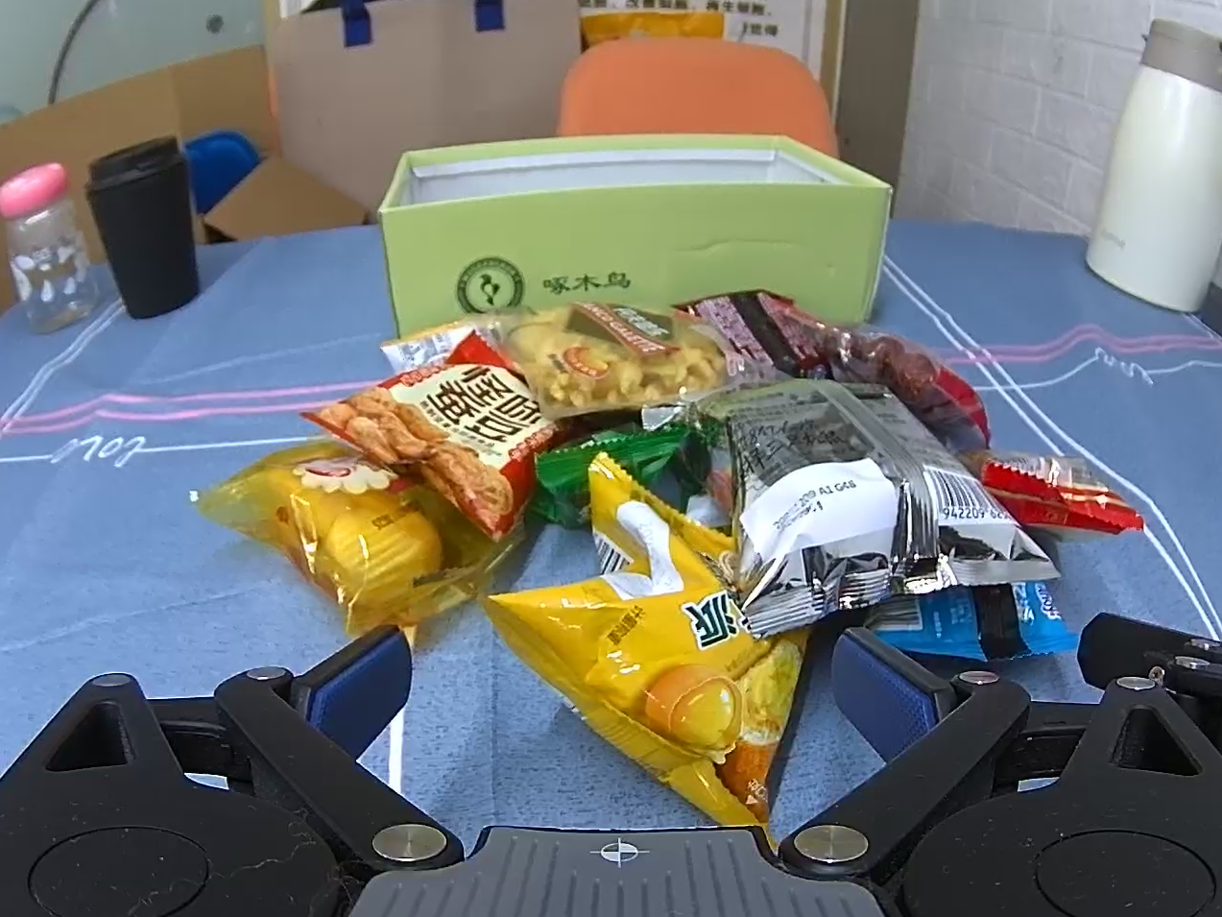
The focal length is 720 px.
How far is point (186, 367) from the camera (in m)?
0.38
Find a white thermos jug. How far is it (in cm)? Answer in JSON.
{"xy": [1176, 179], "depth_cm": 43.8}
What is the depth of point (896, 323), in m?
0.43
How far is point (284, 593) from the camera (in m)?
0.24
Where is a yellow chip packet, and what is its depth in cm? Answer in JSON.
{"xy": [648, 646], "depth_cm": 15.8}
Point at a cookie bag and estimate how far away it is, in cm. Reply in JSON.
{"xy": [375, 538], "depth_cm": 21.0}
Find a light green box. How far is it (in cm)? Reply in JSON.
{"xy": [669, 217], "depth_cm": 34.8}
